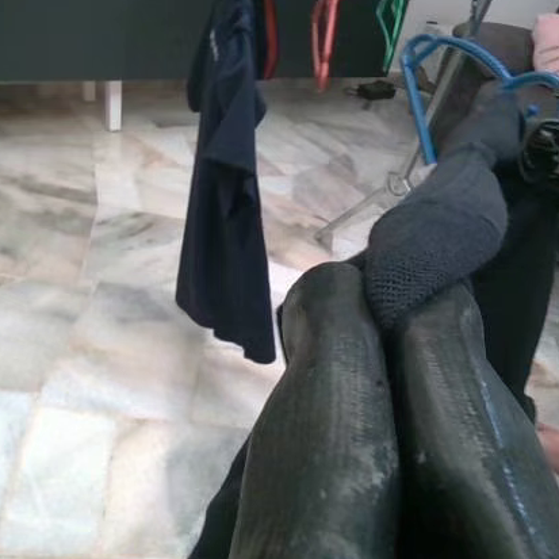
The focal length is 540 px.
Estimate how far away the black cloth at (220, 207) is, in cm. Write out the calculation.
Actual size ≈ 53.0 cm
Edges: (213, 14), (226, 340)
Apparent size = √((226 - 213)² + (340 - 14)²) = 326 px
Depth = focal length · actual size / apparent size = 540 · 53.0 / 326 = 87.8 cm
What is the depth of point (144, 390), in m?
1.035
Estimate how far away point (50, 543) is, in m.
0.798
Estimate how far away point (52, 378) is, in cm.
100.7
